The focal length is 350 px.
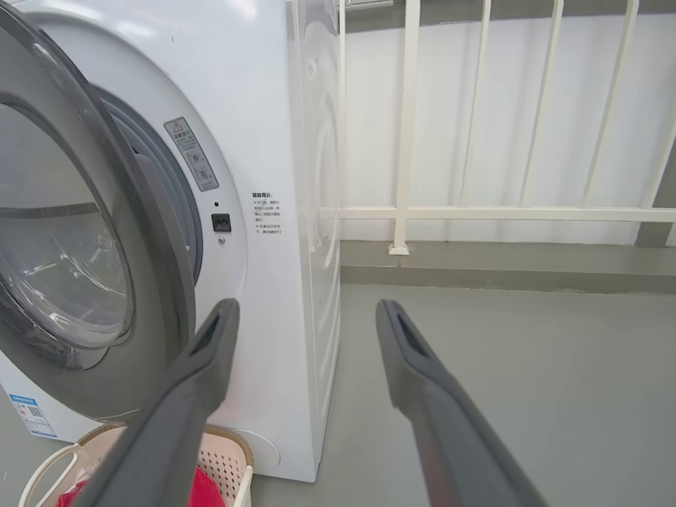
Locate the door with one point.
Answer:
(43, 225)

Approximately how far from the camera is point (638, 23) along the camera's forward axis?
3.264 feet

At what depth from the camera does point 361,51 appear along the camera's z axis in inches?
40.94

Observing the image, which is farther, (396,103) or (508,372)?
(396,103)

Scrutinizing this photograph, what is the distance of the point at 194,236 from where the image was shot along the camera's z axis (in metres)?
0.40

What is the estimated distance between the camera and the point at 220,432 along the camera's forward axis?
1.605 feet

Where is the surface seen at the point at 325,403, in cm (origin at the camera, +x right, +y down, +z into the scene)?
(-2.3, 26.5, 60.8)

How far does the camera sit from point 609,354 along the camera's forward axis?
2.805 feet

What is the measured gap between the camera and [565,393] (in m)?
0.75

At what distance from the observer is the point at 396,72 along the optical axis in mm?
1057

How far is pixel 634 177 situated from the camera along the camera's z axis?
3.826 ft

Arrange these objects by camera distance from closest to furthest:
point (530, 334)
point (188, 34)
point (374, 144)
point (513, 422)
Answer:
point (188, 34) < point (513, 422) < point (530, 334) < point (374, 144)

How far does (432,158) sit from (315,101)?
0.84 meters

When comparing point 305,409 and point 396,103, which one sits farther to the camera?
point 396,103

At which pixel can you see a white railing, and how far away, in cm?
(479, 211), 115.8 cm

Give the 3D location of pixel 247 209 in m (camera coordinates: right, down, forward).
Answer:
(-0.097, -0.047, 0.362)

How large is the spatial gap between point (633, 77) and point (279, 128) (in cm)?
122.6

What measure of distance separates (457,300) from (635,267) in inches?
21.96

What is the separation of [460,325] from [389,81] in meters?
0.74
